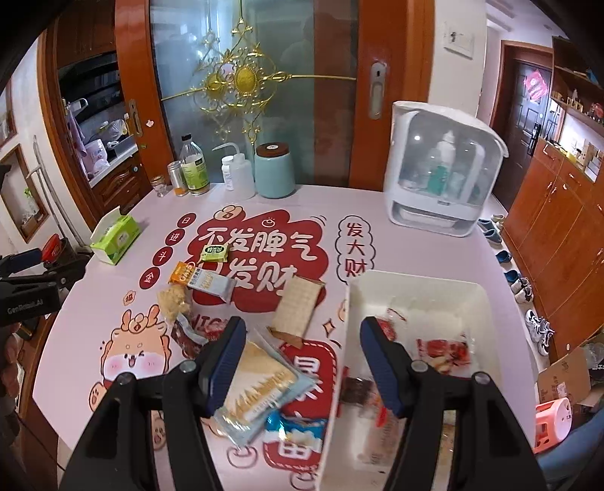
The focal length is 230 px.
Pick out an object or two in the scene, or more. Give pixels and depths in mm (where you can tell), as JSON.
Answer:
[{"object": "blue packet", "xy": [298, 430], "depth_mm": 229}, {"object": "orange-and-white bar", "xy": [204, 283], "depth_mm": 378}, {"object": "dark red packet", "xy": [189, 335], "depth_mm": 313}, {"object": "pink stool", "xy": [553, 419]}, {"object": "green packet", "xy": [214, 252], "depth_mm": 449}, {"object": "clear cracker pack", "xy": [260, 381]}]

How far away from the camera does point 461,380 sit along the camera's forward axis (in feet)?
0.218

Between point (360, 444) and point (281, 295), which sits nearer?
point (360, 444)

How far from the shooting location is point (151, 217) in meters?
0.579

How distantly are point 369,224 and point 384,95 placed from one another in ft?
1.112

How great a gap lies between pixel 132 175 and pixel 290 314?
63.01 inches

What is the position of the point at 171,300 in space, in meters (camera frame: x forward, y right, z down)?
(0.356, -0.230, 0.070)

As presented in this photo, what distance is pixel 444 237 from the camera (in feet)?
1.616

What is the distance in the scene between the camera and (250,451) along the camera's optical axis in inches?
8.83

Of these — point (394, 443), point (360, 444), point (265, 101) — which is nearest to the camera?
point (394, 443)

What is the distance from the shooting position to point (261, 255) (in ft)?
1.524

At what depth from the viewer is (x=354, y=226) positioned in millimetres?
518

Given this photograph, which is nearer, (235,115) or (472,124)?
(472,124)

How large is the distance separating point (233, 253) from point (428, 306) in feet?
1.282

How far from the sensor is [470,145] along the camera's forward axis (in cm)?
34.3

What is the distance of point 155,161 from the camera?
65.2cm

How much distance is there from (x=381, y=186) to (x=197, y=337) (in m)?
0.607

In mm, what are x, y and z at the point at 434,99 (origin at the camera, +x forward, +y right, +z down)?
(402, 328, -399)
